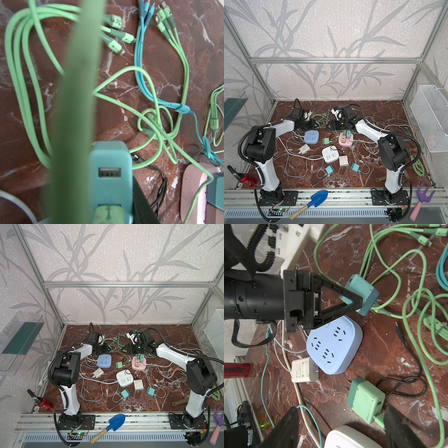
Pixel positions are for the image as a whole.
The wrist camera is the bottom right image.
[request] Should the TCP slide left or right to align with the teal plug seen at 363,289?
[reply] Right
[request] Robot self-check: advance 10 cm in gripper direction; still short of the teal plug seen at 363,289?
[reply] Yep
